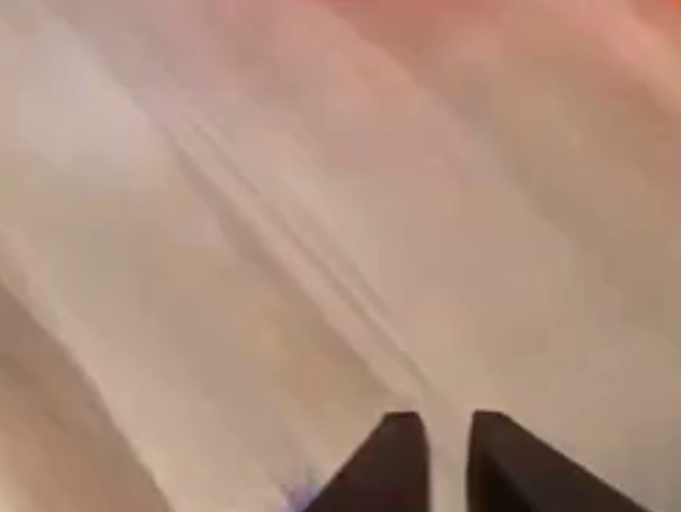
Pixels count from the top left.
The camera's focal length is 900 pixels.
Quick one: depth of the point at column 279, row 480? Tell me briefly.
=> About 0.265 m.
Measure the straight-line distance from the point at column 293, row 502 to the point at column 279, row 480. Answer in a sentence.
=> The distance is about 0.008 m.
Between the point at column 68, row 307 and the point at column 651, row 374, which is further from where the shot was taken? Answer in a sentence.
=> The point at column 68, row 307 is deeper.
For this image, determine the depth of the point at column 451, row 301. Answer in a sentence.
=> The camera is 0.269 m from the point at column 451, row 301.
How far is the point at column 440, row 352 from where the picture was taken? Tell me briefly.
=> 0.265 m.
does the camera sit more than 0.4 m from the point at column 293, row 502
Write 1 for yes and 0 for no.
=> 0
